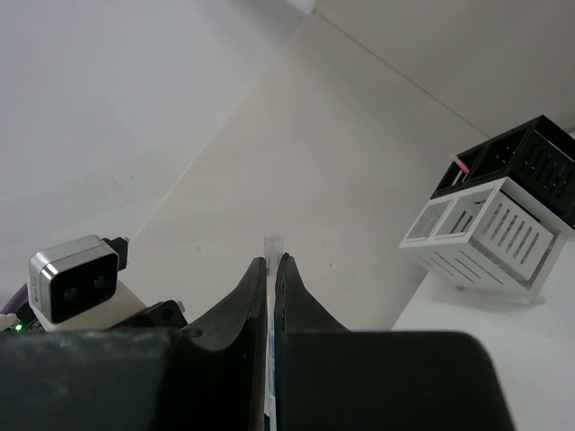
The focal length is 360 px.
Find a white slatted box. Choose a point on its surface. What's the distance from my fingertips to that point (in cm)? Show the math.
Where the fingertips would meet: at (276, 263), depth ≈ 14.9 cm
White slatted box: at (472, 237), depth ≈ 43.6 cm
Ahead = object depth - fingertip depth = 43.6 - 14.9 = 28.7 cm
Right of the fingertips ≈ 23.2 cm
Down from the fingertips ≈ 0.5 cm
Distance = √(ahead² + right² + down²) = √(28.7² + 23.2² + 0.5²) = 36.9 cm
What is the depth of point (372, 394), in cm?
2.9
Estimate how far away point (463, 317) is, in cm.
55.7
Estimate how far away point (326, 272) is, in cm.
77.1
